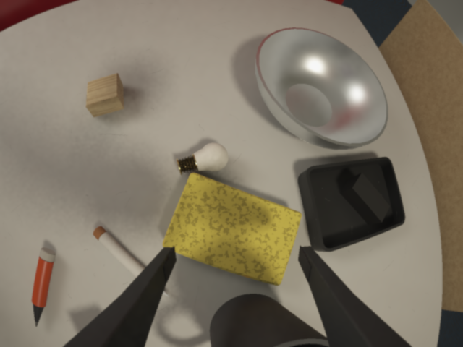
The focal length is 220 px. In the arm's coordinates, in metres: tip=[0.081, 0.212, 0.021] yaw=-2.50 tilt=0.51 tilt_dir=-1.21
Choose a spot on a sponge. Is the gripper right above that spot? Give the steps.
Sponge: at (233, 230)
Spot straight below the gripper: (230, 251)
Gap right in the picture: about 0.004 m
Gap up in the picture: about 0.018 m
Picture right, in the arm's axes = (cos(yaw), sin(yaw)) = (cos(-2.50), sin(-2.50)) = (-0.801, -0.598)
Picture up, in the arm's axes = (-sin(yaw), cos(yaw)) = (0.598, -0.801)
Move = gap right * picture right + gap up * picture up = 0.004 * (-0.801, -0.598) + 0.018 * (0.598, -0.801) = (0.008, -0.017) m
Target = tip + move = (0.081, 0.212) + (0.008, -0.017) = (0.089, 0.195) m
Length of the move = sqrt(0.008^2 + (-0.017)^2) = 0.019 m
Lined up (within 0.02 m)? 0.019 < 0.02, so yes
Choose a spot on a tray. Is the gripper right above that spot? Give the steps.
Tray: at (338, 210)
Spot straight below the gripper: (230, 251)
Gap right in the picture: about 0.123 m
Gap up in the picture: about 0.036 m
Picture right, in the arm's axes = (cos(yaw), sin(yaw)) = (cos(-2.50), sin(-2.50)) = (-0.801, -0.598)
Picture up, in the arm's axes = (-sin(yaw), cos(yaw)) = (0.598, -0.801)
Move = gap right * picture right + gap up * picture up = 0.123 * (-0.801, -0.598) + 0.036 * (0.598, -0.801) = (-0.077, -0.102) m
Target = tip + move = (0.081, 0.212) + (-0.077, -0.102) = (0.004, 0.110) m
Length of the move = sqrt((-0.077)^2 + (-0.102)^2) = 0.128 m
Lined up (within 0.02 m)? 0.128 >= 0.02, so no
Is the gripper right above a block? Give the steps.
Block: at (105, 95)
Spot straight below the gripper: (230, 251)
Gap right in the picture: about -0.134 m
Gap up in the picture: about 0.150 m
Picture right, in the arm's axes = (cos(yaw), sin(yaw)) = (cos(-2.50), sin(-2.50)) = (-0.801, -0.598)
Picture up, in the arm's axes = (-sin(yaw), cos(yaw)) = (0.598, -0.801)
Move = gap right * picture right + gap up * picture up = -0.134 * (-0.801, -0.598) + 0.150 * (0.598, -0.801) = (0.197, -0.040) m
Target = tip + move = (0.081, 0.212) + (0.197, -0.040) = (0.278, 0.172) m
Length of the move = sqrt(0.197^2 + (-0.040)^2) = 0.201 m
Lined up (within 0.02 m)? 0.201 >= 0.02, so no
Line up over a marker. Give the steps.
Marker: at (119, 252)
Spot straight below the gripper: (230, 251)
Gap right in the picture: about -0.098 m
Gap up in the picture: about -0.006 m
Picture right, in the arm's axes = (cos(yaw), sin(yaw)) = (cos(-2.50), sin(-2.50)) = (-0.801, -0.598)
Picture up, in the arm's axes = (-sin(yaw), cos(yaw)) = (0.598, -0.801)
Move = gap right * picture right + gap up * picture up = -0.098 * (-0.801, -0.598) + (-0.006) * (0.598, -0.801) = (0.075, 0.063) m
Target = tip + move = (0.081, 0.212) + (0.075, 0.063) = (0.156, 0.275) m
Length of the move = sqrt(0.075^2 + 0.063^2) = 0.098 m
Lined up already (within 0.02 m)? 0.098 >= 0.02, so no
